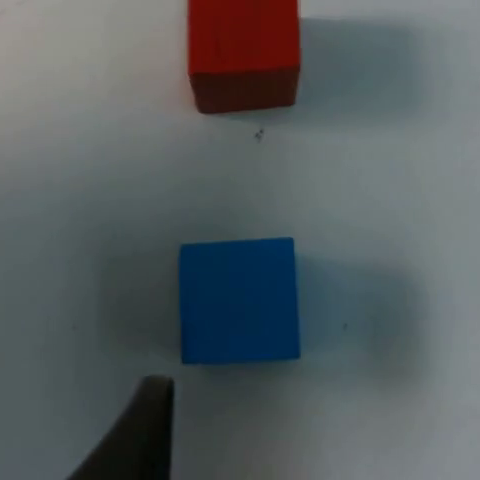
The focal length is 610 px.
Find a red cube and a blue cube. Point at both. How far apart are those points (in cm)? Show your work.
Red cube: pixel (244, 59), depth ~ 26.6 cm
Blue cube: pixel (238, 285), depth ~ 25.1 cm
Gap in the image plane ~ 9.8 cm
Depth gap = 26.6 - 25.1 = 1.5 cm
Straight-line distance = sqrt(gap in the image plane**2 + depth gap**2) = sqrt(9.8**2 + 1.5**2) = 9.9 cm
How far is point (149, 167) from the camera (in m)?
0.315
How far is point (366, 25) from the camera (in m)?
0.315
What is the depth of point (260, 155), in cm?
31.0
